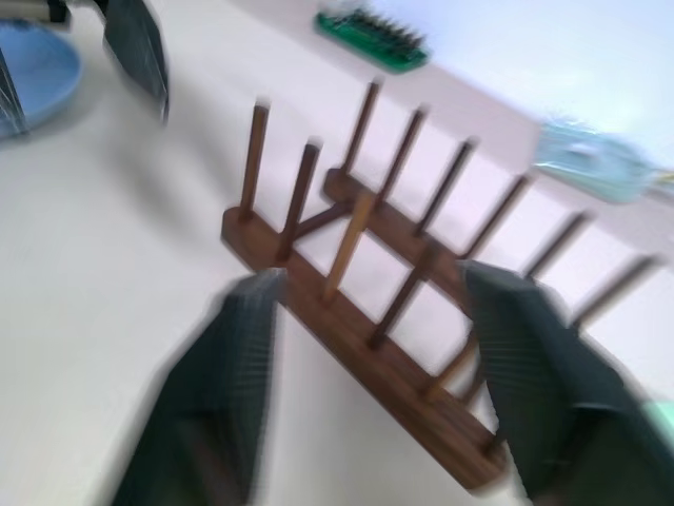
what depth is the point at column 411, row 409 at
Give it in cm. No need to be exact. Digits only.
21
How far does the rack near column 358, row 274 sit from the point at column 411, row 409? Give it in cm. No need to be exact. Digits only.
10
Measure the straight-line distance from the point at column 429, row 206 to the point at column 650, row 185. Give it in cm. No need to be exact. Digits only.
39
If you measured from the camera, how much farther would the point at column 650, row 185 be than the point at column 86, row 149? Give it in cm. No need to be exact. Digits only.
21
